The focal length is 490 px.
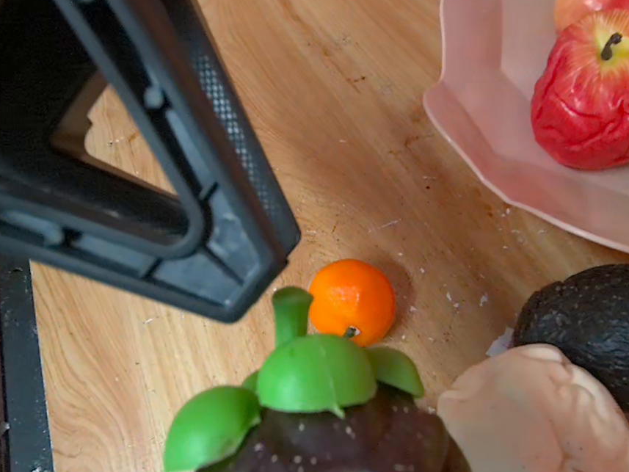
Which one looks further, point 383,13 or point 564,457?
point 383,13

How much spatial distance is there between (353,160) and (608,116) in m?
0.15

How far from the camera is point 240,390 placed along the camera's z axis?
8.6cm

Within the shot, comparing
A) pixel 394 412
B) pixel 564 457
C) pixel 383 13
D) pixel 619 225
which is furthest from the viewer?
pixel 383 13

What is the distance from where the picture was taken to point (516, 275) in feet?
0.87

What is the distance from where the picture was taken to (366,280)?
23.7 cm

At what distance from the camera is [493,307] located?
257 mm

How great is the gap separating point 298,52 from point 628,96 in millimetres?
254

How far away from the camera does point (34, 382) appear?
298 millimetres

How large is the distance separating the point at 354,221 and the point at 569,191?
124 millimetres

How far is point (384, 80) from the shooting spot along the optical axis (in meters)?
0.37

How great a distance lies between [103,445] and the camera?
0.854ft

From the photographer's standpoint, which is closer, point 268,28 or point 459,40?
point 459,40

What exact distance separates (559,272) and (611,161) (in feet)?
0.21

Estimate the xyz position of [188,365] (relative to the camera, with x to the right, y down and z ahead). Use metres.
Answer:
(-0.069, 0.067, 0.275)

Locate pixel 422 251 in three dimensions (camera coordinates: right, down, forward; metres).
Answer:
(0.063, 0.009, 0.285)

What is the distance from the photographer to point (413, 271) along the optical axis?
0.28m

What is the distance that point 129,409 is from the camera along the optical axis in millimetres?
269

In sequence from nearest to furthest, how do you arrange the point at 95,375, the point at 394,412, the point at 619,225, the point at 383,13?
the point at 394,412 < the point at 619,225 < the point at 95,375 < the point at 383,13

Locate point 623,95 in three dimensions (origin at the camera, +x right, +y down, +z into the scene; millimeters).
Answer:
(150, -63, 233)

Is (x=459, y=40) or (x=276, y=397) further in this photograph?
(x=459, y=40)

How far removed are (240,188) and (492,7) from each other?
291 millimetres

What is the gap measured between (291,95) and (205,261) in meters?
0.31
